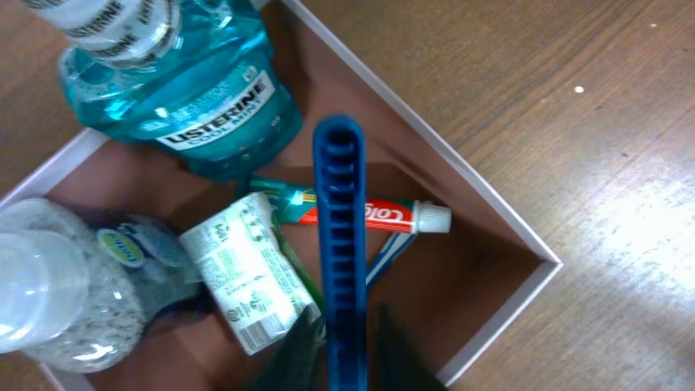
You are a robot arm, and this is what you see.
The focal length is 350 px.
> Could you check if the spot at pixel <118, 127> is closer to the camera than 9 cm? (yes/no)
no
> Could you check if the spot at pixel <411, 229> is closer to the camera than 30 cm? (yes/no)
yes
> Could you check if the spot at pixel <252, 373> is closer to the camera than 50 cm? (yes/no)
yes
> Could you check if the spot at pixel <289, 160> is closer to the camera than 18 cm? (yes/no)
no
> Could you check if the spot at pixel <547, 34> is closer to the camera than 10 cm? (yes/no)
no
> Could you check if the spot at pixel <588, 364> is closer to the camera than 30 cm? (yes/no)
yes
